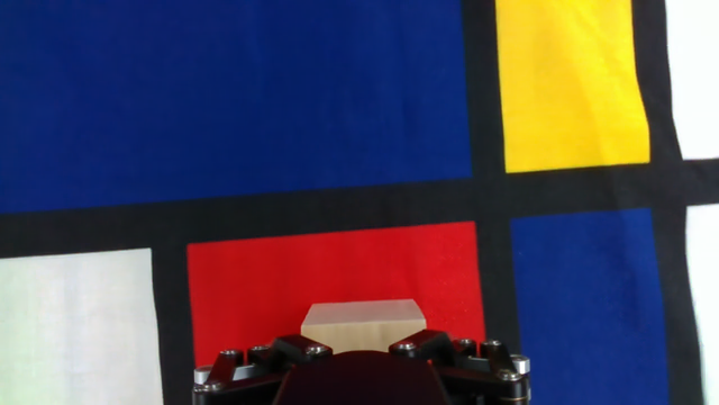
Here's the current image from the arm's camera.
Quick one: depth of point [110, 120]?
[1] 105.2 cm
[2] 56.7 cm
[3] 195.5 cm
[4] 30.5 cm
[4] 30.5 cm
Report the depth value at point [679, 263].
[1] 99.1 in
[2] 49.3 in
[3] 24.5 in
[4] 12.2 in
[4] 12.2 in
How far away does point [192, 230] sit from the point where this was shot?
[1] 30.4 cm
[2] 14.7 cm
[1] 30.4 cm
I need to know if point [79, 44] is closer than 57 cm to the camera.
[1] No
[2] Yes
[2] Yes
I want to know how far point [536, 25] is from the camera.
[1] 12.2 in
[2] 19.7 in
[1] 12.2 in
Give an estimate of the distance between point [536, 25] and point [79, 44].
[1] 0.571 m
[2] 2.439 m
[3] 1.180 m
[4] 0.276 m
[4] 0.276 m
